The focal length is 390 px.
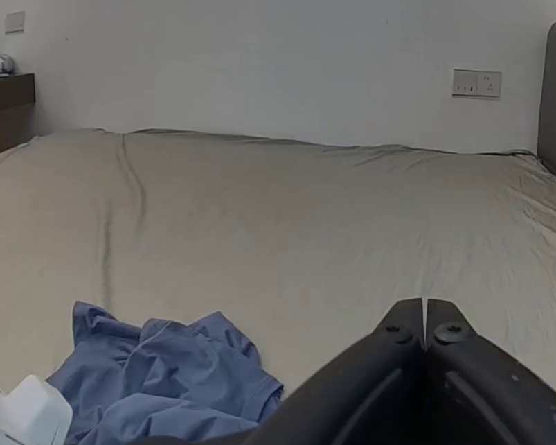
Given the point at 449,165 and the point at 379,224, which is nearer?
the point at 379,224

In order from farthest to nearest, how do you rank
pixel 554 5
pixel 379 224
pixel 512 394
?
pixel 554 5, pixel 379 224, pixel 512 394

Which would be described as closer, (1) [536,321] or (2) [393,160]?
(1) [536,321]

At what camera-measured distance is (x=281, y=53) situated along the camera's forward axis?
1325 mm

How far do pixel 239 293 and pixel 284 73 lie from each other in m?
0.978

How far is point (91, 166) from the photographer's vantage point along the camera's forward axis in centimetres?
119.0

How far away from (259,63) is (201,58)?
0.240 meters

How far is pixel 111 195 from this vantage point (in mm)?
975

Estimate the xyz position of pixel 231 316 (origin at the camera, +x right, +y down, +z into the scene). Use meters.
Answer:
(-0.070, 0.130, 0.555)

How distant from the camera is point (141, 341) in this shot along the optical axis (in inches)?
18.69

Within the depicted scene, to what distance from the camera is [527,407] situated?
0.187 ft

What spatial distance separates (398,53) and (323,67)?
270 mm

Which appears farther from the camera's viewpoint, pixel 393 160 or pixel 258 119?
pixel 258 119

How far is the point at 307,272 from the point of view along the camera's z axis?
2.131 feet

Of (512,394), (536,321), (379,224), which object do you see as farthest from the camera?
(379,224)

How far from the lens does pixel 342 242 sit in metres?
0.731

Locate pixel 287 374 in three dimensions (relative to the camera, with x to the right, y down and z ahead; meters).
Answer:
(0.001, 0.177, 0.453)

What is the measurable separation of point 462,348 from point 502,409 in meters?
0.022

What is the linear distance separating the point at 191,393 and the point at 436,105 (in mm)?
1208

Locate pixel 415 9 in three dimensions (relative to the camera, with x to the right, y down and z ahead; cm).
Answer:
(43.1, -71.7, 112.8)

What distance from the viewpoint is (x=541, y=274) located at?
0.547m

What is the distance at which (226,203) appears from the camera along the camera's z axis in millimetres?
922

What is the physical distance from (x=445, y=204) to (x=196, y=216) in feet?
1.851
